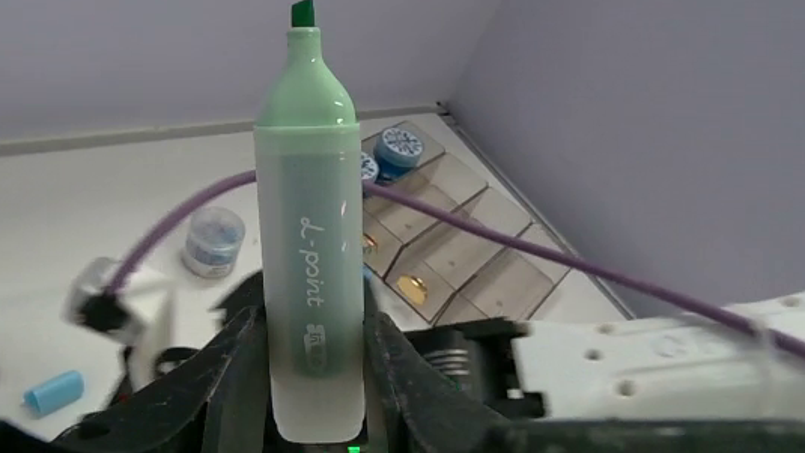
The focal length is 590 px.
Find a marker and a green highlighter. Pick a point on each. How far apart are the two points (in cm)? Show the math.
Marker: at (309, 279), depth ~ 13.5 cm
Green highlighter: at (307, 220), depth ~ 13.0 cm
Offset in the image plane ~ 1.3 cm
Depth offset = 13.5 - 13.0 = 0.5 cm
Distance = sqrt(offset in the image plane**2 + depth offset**2) = sqrt(1.3**2 + 0.5**2) = 1.4 cm
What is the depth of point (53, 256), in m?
0.584
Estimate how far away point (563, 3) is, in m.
0.859
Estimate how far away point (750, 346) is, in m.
0.271
